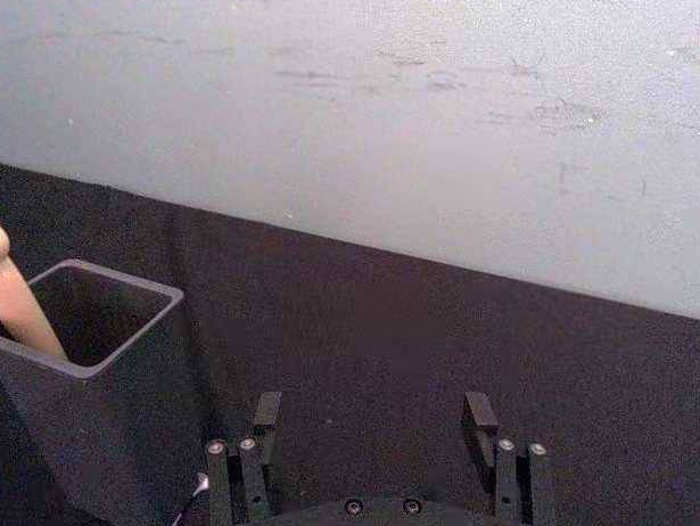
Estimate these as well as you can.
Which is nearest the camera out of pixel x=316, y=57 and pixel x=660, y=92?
It looks like pixel x=660, y=92 is nearer.
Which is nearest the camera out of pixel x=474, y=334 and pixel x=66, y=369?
It looks like pixel x=66, y=369 is nearer.
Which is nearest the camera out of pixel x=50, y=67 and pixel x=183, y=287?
It looks like pixel x=183, y=287 is nearer.
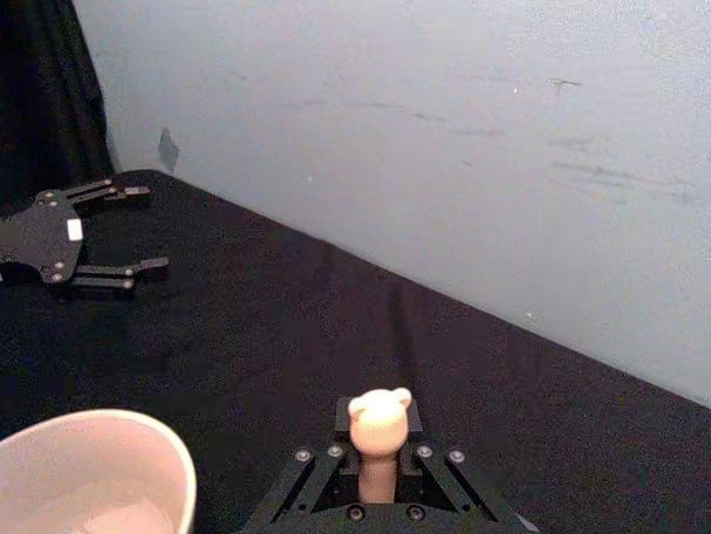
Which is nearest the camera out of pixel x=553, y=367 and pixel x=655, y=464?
It looks like pixel x=655, y=464 is nearer.
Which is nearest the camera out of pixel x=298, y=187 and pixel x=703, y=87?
It looks like pixel x=703, y=87 is nearer.
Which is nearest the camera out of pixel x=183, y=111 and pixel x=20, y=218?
It looks like pixel x=20, y=218 is nearer.
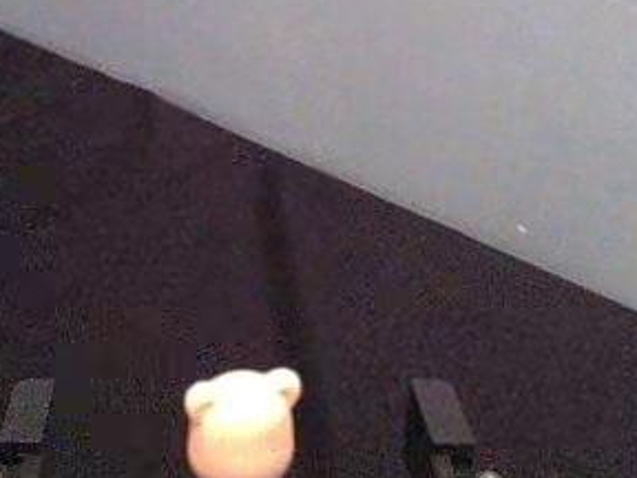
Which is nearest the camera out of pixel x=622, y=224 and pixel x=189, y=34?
It looks like pixel x=622, y=224 is nearer.
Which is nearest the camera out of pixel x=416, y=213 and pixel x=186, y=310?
It looks like pixel x=186, y=310 is nearer.
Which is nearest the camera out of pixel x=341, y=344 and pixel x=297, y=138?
It looks like pixel x=341, y=344 is nearer.
